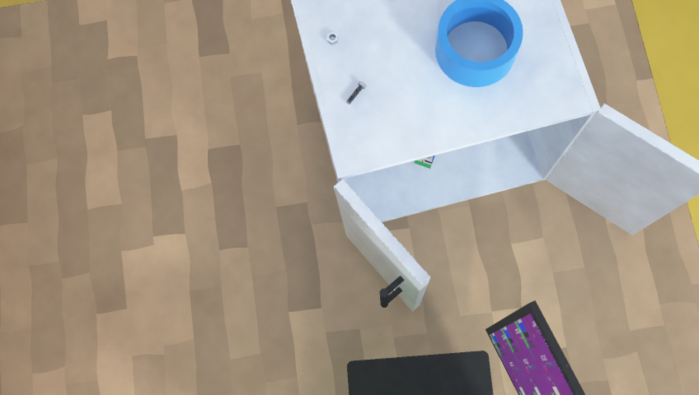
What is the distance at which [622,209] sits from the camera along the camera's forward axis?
3.444ft

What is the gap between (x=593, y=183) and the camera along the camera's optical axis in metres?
1.04

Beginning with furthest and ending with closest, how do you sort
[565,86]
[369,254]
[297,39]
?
[297,39], [369,254], [565,86]

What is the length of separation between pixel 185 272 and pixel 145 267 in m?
0.06

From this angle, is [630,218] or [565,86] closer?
[565,86]

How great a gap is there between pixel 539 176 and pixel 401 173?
21.2 cm

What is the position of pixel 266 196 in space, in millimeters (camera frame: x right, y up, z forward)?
(-130, 2, 1157)

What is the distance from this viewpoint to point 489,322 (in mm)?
1091

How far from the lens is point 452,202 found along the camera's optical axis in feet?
3.71

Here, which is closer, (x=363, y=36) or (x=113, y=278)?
(x=363, y=36)

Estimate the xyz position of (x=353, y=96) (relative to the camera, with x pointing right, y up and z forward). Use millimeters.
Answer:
(4, 119, 869)

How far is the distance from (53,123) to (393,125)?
63.6cm

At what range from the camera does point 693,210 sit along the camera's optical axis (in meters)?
1.80

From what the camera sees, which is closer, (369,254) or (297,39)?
(369,254)

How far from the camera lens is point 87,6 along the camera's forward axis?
1257 mm

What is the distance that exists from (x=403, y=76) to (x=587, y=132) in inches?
9.55

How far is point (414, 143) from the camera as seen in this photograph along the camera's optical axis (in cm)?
85.8

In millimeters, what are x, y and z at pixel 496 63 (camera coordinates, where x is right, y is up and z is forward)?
(165, 150, 826)

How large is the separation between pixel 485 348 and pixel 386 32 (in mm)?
488

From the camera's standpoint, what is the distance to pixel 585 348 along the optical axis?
3.526 feet

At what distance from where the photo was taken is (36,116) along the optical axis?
1210mm

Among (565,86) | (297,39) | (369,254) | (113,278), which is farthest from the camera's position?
(297,39)

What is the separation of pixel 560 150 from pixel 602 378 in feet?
1.11
